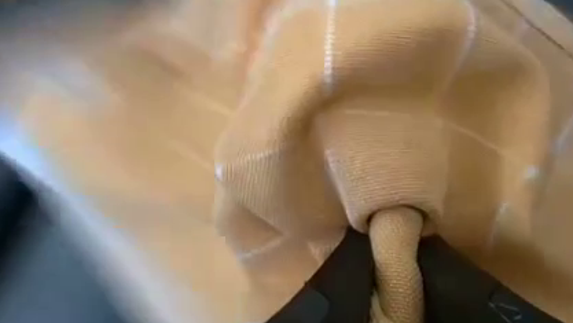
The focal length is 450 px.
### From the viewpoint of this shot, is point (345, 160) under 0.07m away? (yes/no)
No

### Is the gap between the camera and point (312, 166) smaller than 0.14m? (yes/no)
Yes

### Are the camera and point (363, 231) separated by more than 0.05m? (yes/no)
Yes

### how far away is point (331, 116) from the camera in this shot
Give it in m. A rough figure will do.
0.11m

